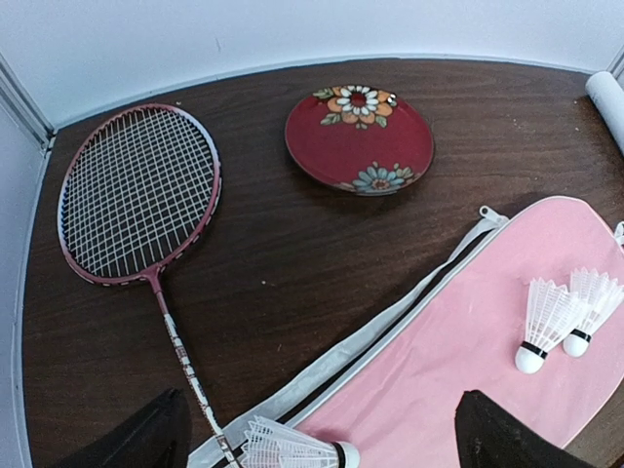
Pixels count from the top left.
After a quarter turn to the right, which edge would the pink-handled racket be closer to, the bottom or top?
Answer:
top
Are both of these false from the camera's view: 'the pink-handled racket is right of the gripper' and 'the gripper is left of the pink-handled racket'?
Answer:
yes
